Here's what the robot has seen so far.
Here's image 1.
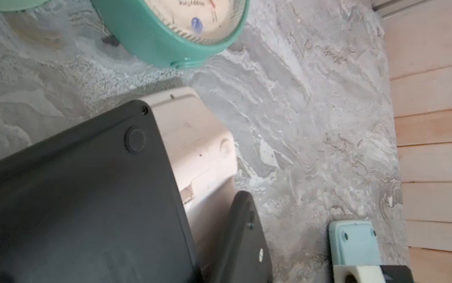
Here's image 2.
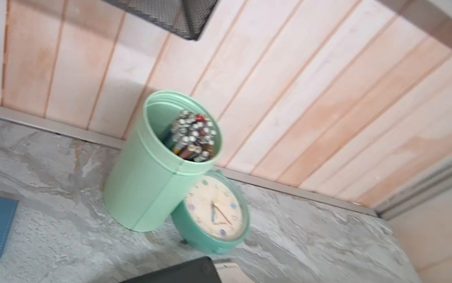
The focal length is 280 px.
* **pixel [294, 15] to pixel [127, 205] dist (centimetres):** 32.5
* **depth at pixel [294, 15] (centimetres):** 41.6
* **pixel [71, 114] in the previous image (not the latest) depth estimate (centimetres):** 15.0
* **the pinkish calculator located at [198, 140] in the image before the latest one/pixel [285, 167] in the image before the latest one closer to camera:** pinkish calculator located at [198, 140] in the image before the latest one
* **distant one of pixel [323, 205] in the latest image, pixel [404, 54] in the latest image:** pixel [323, 205] in the latest image
